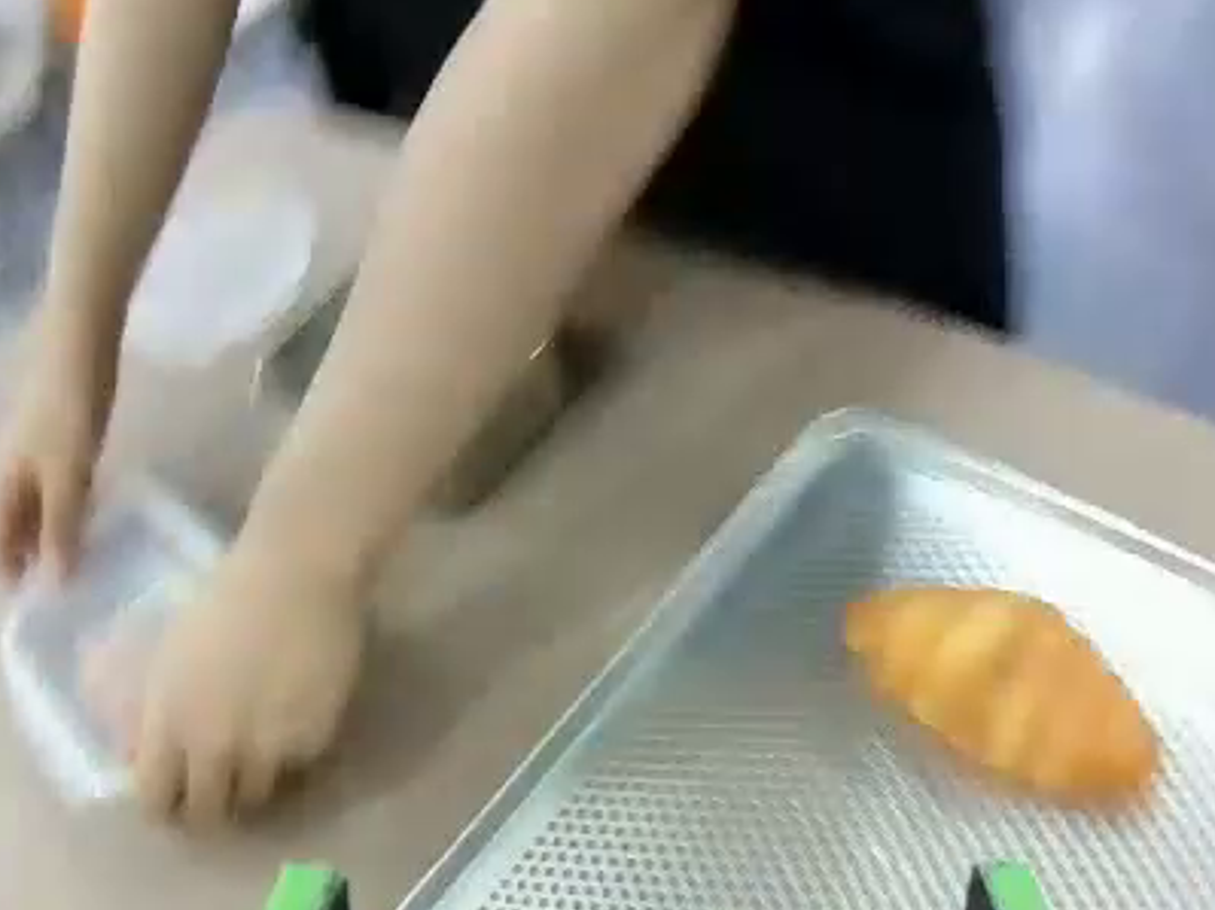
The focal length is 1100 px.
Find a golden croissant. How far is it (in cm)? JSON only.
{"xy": [988, 668], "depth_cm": 40.3}
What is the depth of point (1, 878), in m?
0.56
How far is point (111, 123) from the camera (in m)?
0.58
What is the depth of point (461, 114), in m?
0.42
